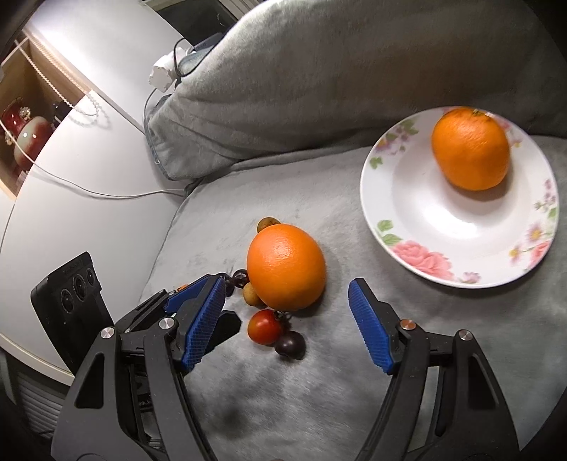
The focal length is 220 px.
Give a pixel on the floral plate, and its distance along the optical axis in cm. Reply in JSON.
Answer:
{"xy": [408, 213], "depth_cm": 15.5}

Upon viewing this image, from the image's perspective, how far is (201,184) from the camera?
0.459 m

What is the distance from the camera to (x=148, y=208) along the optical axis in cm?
42.8

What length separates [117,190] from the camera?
0.368 metres

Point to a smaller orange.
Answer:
(470,149)

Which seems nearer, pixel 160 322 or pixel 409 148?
pixel 160 322

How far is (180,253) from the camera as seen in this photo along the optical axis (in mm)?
365

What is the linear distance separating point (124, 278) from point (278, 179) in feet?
1.304

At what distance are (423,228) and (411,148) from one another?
83 millimetres

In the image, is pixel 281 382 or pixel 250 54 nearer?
pixel 281 382

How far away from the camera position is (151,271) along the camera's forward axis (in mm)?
418

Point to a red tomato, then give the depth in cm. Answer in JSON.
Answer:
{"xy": [264, 326], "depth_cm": 16.5}

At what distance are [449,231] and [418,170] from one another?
0.067 m

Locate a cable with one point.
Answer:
(92, 193)

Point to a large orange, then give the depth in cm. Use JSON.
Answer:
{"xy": [286, 267], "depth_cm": 14.9}

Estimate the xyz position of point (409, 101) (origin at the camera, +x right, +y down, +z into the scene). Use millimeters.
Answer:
(120, -119, 162)

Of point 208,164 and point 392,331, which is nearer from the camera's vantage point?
point 392,331

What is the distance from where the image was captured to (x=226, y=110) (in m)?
0.254

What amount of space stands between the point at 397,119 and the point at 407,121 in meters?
0.015

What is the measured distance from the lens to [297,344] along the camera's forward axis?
0.495ft

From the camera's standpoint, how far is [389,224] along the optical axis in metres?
0.149

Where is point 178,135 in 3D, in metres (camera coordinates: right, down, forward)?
(-0.211, -0.174, 0.369)
